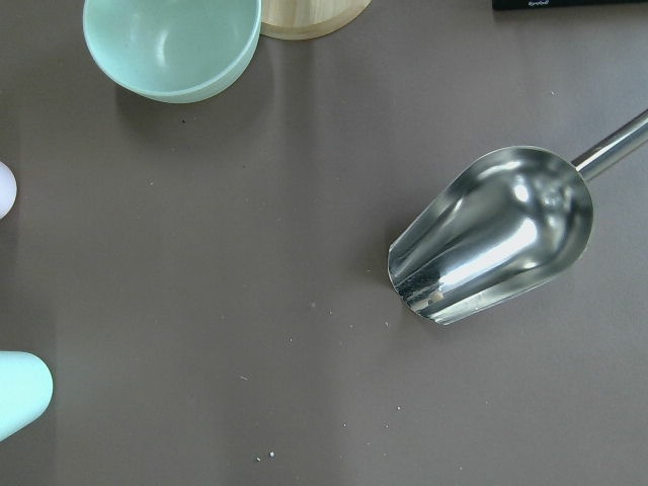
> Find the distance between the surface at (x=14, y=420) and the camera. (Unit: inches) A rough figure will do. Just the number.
13
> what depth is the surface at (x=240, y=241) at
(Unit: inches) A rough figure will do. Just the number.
15
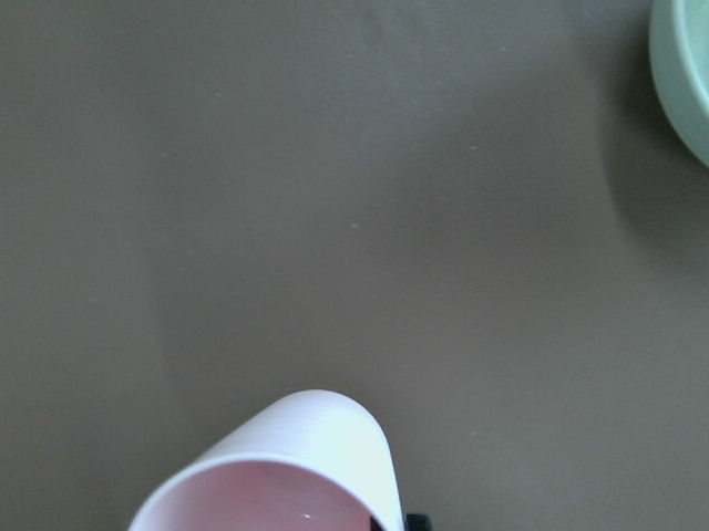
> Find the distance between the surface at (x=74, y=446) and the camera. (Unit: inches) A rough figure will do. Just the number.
9
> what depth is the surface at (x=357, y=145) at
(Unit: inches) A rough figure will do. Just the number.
9
